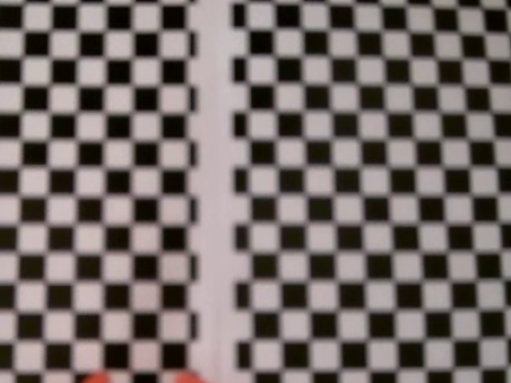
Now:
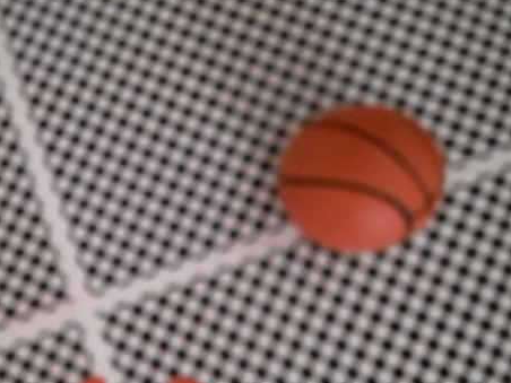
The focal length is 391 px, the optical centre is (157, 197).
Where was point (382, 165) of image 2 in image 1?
out of view
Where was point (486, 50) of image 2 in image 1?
out of view
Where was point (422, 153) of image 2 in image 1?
out of view
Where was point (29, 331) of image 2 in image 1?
out of view
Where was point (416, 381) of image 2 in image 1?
out of view
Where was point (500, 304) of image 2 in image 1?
out of view
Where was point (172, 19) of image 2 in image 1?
out of view
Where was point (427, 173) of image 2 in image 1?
out of view
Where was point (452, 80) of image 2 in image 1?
out of view
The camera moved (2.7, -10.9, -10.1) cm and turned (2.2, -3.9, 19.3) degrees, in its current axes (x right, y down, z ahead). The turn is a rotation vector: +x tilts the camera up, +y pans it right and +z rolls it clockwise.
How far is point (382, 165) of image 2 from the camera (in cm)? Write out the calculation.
In image 1: out of view, so can't triangulate
Estimated depth ≈ 14.1 cm
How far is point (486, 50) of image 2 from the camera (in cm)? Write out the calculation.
In image 1: out of view, so can't triangulate
Estimated depth ≈ 19.9 cm
